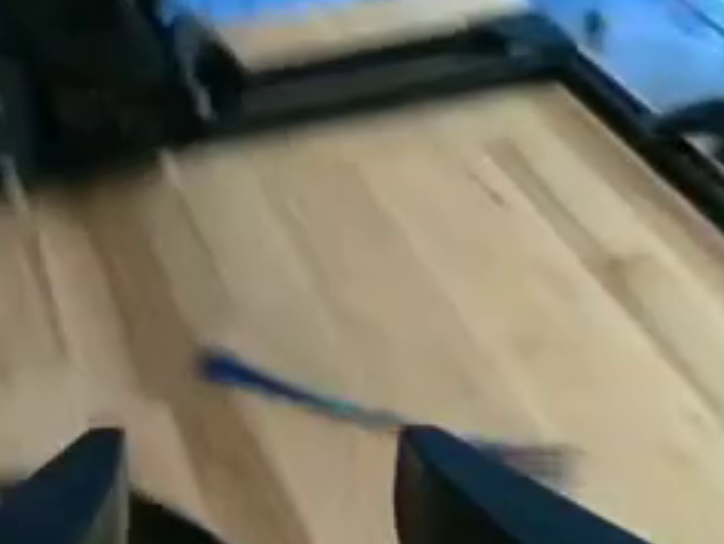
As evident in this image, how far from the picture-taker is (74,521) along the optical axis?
2.99 inches

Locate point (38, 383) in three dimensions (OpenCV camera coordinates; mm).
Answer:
(-179, 62, 526)

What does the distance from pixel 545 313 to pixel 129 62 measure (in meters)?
0.283

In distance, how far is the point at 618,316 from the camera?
60.1cm

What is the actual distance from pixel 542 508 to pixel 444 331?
0.496 m

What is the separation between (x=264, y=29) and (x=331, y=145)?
172 millimetres

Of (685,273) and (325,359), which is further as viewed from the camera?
(685,273)

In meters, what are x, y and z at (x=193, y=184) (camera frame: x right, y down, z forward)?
(-0.116, -0.060, 0.673)

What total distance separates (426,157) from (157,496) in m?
0.335

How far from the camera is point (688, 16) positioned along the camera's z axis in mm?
2875

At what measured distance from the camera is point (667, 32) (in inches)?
110.11

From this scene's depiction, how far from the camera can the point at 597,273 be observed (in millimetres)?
628

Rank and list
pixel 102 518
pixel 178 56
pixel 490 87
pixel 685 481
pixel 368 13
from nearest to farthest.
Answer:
pixel 102 518 → pixel 178 56 → pixel 685 481 → pixel 490 87 → pixel 368 13

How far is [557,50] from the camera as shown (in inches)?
31.47

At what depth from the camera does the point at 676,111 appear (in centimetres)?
71.4

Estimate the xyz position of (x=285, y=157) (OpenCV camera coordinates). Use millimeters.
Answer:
(-56, -81, 704)

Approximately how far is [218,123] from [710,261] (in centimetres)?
33.0

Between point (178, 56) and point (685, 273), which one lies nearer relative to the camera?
point (178, 56)

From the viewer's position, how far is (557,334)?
0.586m

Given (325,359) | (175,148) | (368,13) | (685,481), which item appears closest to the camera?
(685,481)

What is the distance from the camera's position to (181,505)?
474 millimetres

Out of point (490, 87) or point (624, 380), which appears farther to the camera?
point (490, 87)

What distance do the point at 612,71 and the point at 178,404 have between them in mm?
438
